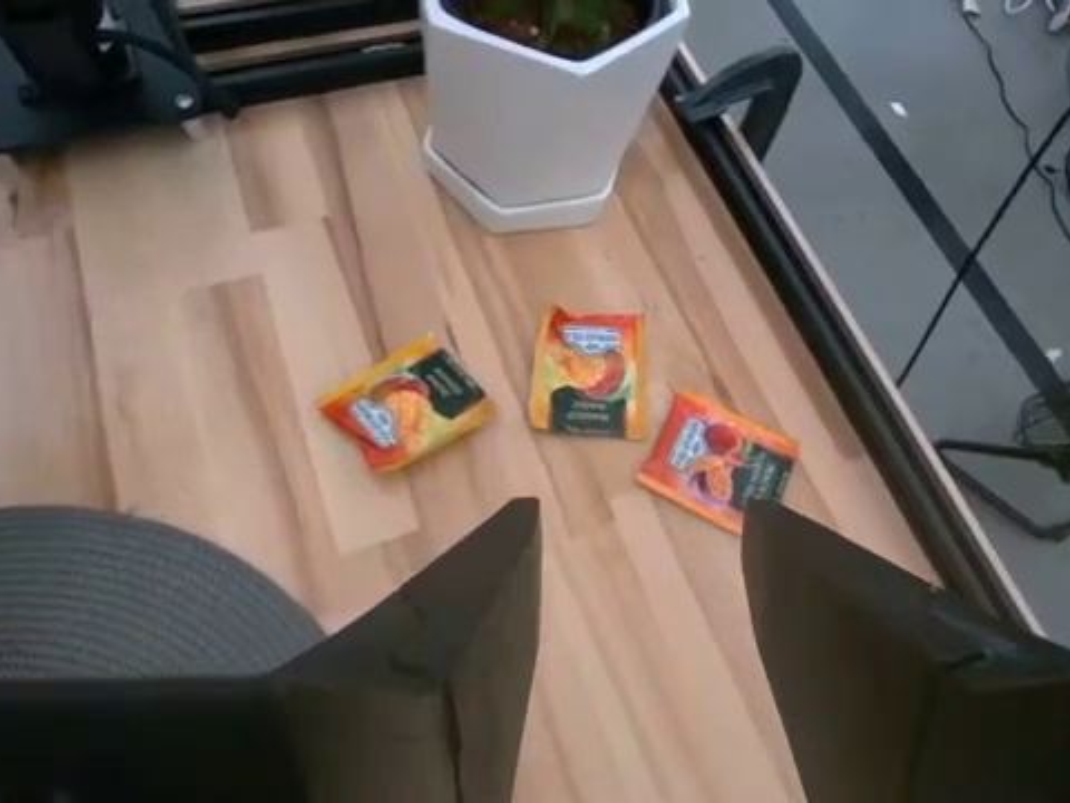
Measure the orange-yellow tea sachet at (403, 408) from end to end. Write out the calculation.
Real size ≈ 6.8 cm
Edges: (356, 438), (465, 372)
Size in the image = √((465 − 356)² + (438 − 372)²) = 127 px
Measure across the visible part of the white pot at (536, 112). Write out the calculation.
Real size ≈ 11.7 cm
Edges: (431, 115), (643, 115)
Size in the image = 643 − 431 = 212 px
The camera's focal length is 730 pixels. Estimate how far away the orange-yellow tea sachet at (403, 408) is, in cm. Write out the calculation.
Depth = focal length × real size / size in the image = 730 × 6.8 / 127 = 39.1 cm
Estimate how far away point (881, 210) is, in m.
1.624
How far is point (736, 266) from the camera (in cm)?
46.3
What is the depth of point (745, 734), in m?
0.346
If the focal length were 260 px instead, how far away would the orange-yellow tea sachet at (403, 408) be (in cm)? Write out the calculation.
Depth = focal length × real size / size in the image = 260 × 6.8 / 127 = 13.9 cm
